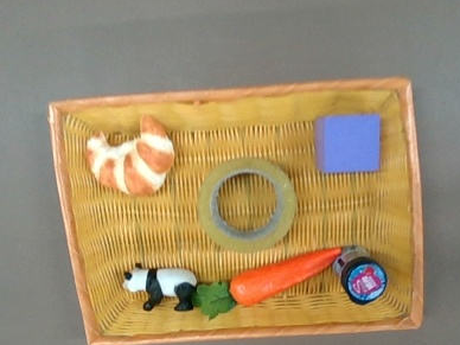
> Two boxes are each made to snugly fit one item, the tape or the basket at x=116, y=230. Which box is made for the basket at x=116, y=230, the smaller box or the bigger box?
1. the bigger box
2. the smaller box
1
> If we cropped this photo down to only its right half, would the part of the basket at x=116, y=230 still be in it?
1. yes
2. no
2
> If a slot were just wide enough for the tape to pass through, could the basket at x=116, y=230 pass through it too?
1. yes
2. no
2
